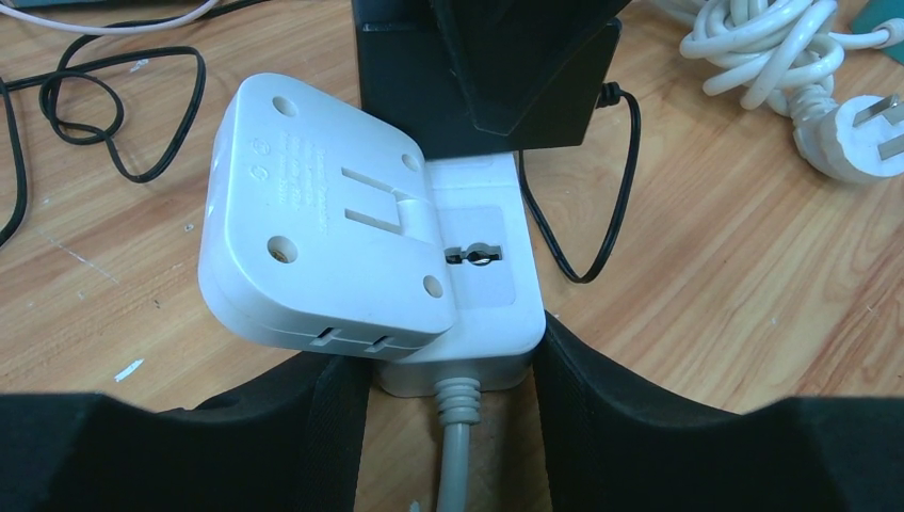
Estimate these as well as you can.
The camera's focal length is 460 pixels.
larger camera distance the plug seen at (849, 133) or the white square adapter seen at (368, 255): plug
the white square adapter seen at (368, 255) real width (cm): 8.3
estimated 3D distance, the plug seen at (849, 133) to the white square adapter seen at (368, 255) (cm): 19.6
